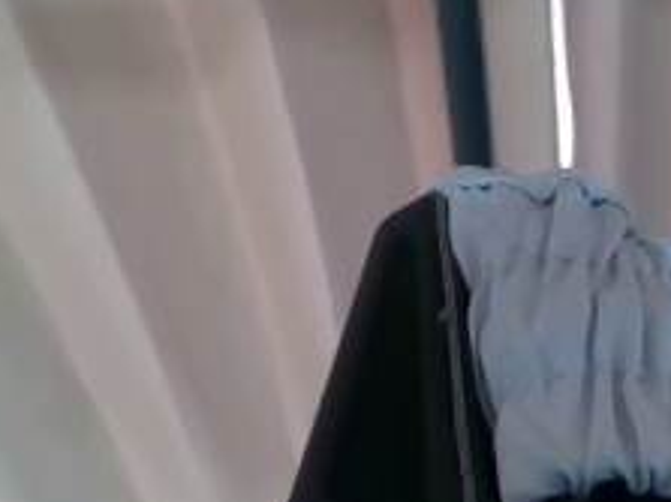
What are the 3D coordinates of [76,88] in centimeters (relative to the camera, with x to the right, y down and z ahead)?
(-19.4, -12.2, 75.0)

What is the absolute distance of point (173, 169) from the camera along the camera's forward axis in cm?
80.6

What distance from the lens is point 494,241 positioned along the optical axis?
0.14 meters

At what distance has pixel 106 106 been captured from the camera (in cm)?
76.4

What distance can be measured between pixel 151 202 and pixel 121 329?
160mm

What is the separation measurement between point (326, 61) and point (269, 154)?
0.10 metres

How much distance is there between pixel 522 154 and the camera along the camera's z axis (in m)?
0.81

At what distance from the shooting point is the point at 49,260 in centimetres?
86.5

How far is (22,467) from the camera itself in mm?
1038

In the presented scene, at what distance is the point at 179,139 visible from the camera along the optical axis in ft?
2.58

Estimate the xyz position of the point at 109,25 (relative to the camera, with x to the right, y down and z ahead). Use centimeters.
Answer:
(-16.2, -16.3, 71.8)

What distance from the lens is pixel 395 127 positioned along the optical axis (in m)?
0.79

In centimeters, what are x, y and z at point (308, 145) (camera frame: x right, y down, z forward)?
(-2.2, -8.6, 79.9)

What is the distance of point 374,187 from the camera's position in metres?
0.82

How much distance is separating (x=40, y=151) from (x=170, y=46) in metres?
0.14

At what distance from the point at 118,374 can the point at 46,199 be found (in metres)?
0.22
